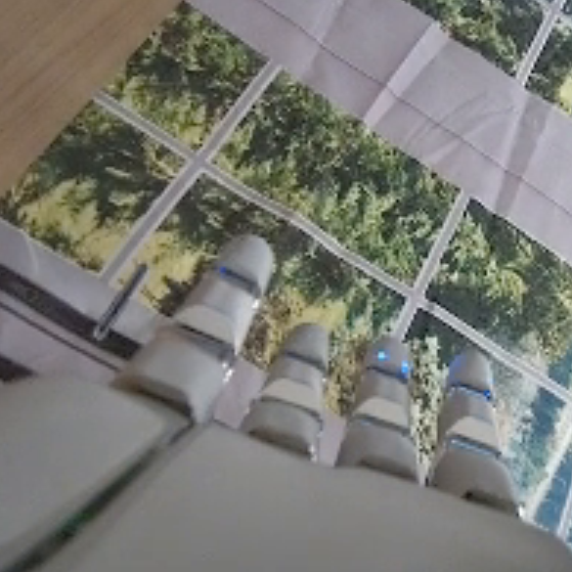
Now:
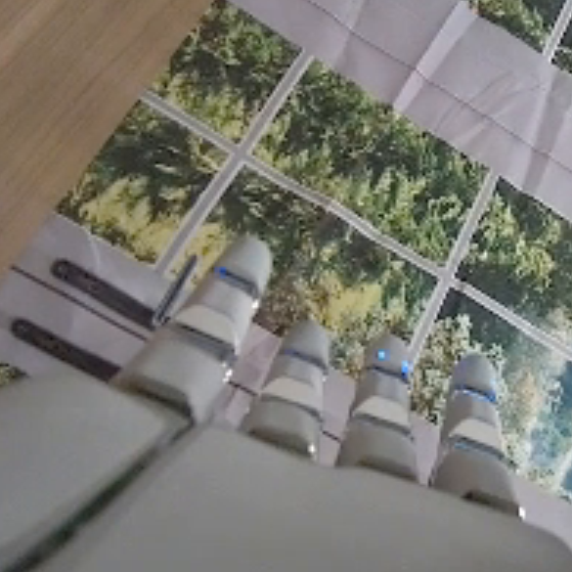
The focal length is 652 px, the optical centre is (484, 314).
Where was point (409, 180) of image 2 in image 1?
[377, 197]
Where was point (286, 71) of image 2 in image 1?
[251, 80]
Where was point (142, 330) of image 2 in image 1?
[80, 341]
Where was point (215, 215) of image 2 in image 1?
[169, 223]
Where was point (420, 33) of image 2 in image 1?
[392, 51]
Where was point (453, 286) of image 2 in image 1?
[421, 306]
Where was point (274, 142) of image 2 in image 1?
[236, 151]
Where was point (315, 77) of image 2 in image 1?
[282, 88]
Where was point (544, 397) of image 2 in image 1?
[515, 425]
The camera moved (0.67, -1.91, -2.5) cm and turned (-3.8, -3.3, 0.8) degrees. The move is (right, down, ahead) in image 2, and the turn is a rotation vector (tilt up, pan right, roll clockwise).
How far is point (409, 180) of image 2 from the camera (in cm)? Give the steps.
Match in image 1: (377, 197)
Lens distortion: small, but non-square pixels can throw off triangulation
Depth by eye ≈ 59.6 cm
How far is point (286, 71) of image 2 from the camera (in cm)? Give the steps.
Match in image 1: (251, 80)
Lens distortion: small, but non-square pixels can throw off triangulation
Depth by eye ≈ 58.1 cm
